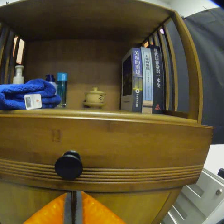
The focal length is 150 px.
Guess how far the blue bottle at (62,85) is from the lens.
0.550 metres
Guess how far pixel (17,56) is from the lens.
0.512 metres
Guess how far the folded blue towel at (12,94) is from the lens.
0.242 metres
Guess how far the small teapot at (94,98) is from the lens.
0.567 metres
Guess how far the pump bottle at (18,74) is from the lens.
0.491 metres
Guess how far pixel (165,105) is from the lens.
0.491 metres
